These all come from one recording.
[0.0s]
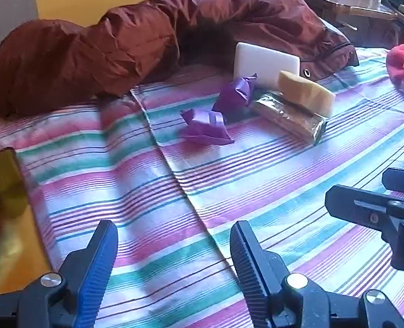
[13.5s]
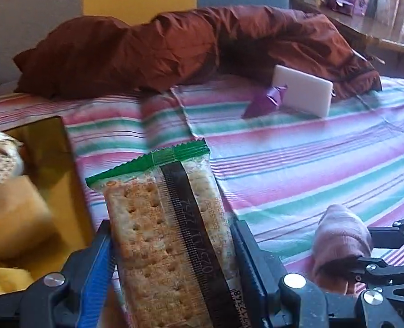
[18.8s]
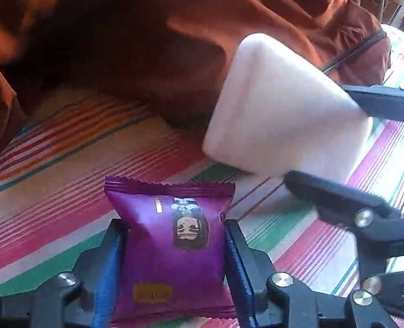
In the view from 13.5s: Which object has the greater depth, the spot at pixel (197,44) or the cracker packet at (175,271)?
the spot at pixel (197,44)

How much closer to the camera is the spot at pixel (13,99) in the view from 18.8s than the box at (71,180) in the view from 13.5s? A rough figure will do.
15 centimeters

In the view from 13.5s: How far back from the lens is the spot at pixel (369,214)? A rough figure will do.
27 centimeters

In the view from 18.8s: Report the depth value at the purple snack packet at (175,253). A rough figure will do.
10 centimeters

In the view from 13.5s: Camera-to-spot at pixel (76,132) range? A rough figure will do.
32 centimeters

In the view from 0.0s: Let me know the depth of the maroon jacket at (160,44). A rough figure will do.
35 centimeters

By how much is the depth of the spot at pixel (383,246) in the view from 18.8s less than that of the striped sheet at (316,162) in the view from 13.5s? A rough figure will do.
24 centimeters

